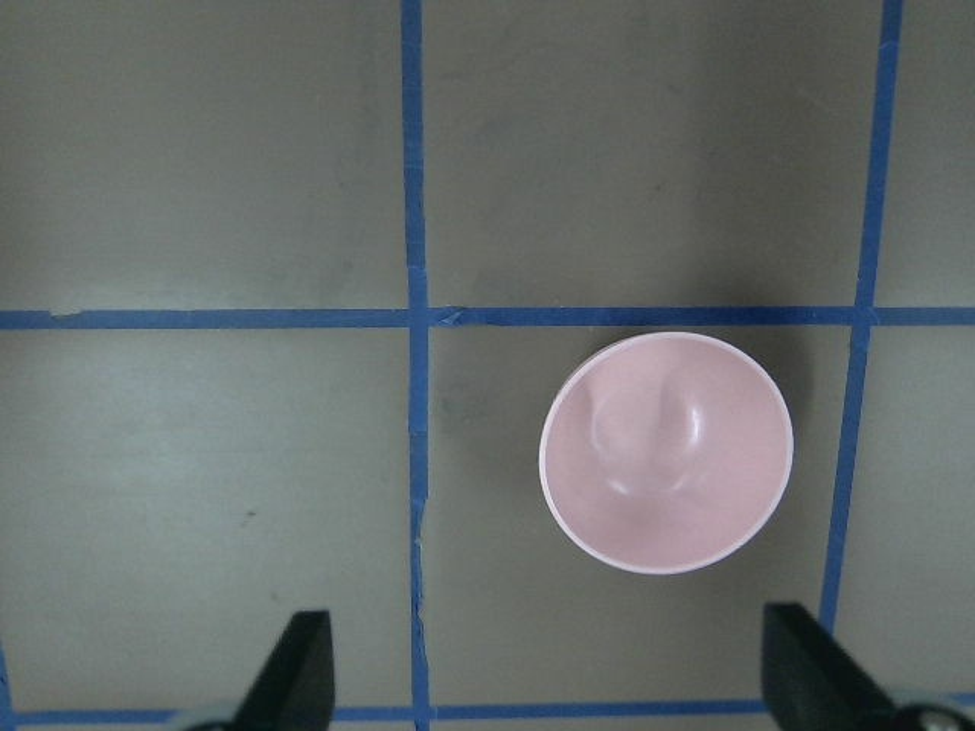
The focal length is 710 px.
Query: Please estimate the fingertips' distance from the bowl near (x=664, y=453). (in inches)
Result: 9.4 in.
